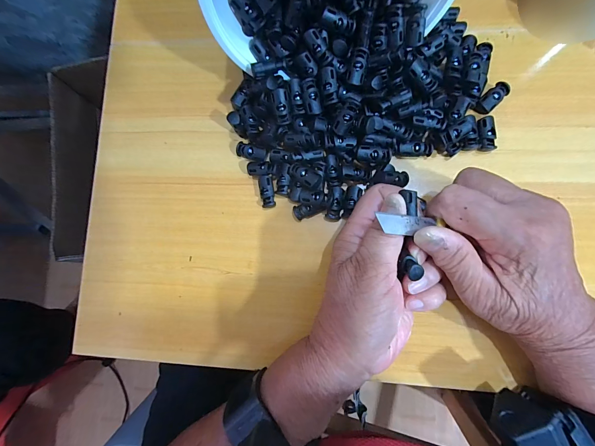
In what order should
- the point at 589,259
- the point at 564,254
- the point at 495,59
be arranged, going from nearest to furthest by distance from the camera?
the point at 564,254
the point at 589,259
the point at 495,59

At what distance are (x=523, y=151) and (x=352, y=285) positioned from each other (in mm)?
193

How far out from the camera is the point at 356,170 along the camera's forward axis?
0.780ft

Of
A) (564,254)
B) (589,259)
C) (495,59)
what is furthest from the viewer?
(495,59)

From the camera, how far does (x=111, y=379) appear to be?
73.8cm

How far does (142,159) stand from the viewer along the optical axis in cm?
27.0

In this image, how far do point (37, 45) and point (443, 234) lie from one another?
3.464 feet

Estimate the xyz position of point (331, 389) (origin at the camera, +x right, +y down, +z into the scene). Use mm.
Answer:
(21, 104, 180)

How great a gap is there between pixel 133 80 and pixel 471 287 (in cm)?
33.9

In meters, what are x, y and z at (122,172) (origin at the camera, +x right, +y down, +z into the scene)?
(-0.166, -0.047, 0.273)

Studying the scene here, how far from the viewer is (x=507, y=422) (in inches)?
7.37

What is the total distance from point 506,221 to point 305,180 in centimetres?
13.5

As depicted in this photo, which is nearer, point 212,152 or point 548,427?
point 548,427

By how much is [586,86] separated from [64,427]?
1.174 metres

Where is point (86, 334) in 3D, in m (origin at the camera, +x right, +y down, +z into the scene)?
(-0.193, 0.101, 0.262)

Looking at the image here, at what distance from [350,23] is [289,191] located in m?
0.134

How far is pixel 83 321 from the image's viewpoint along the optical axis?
0.263 m

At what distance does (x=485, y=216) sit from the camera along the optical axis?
0.534ft

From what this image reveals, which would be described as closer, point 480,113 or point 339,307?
point 339,307

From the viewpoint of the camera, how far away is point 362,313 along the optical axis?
16.6 cm

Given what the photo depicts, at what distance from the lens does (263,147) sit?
254 mm

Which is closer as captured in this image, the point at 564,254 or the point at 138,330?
the point at 564,254

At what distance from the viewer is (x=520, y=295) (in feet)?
0.540
